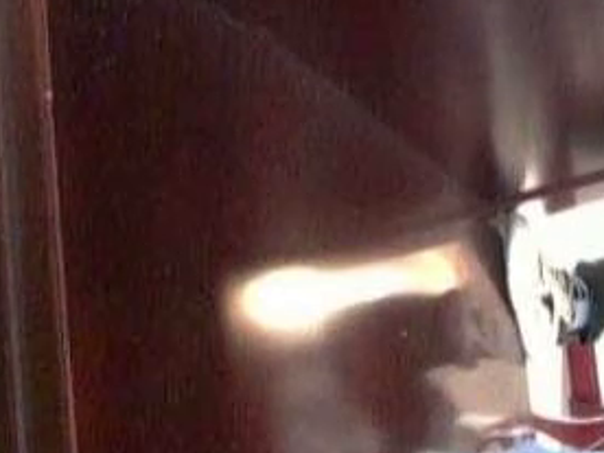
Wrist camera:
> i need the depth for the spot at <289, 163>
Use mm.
618 mm
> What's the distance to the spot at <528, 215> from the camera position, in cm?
128.2 cm
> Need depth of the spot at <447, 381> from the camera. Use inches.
36.4 in
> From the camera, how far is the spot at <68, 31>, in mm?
426 mm
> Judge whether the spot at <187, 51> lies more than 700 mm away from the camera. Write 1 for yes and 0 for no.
0
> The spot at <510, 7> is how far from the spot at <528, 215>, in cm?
74.4 cm
